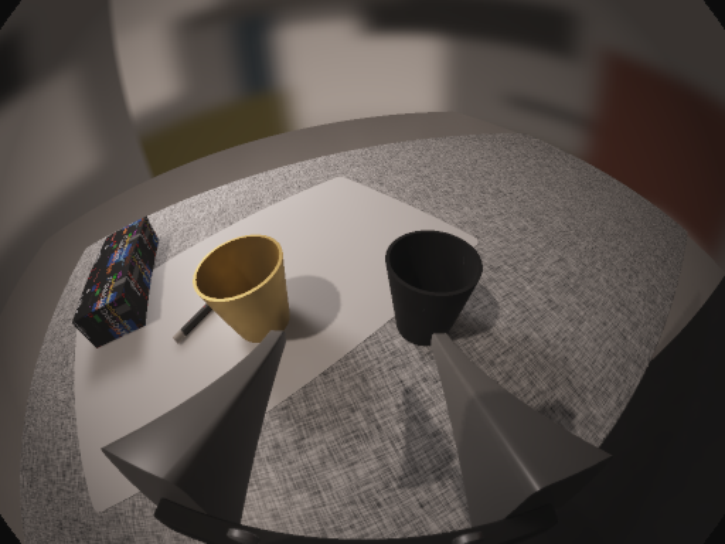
From where the picture was taken, the box at (118,285) is about 231 mm away.
A string stretched from the pencil at (191,323) to the box at (118,285) would measure 117 mm.
In this image, the depth of the cup at (431,272) is roughly 241 mm.
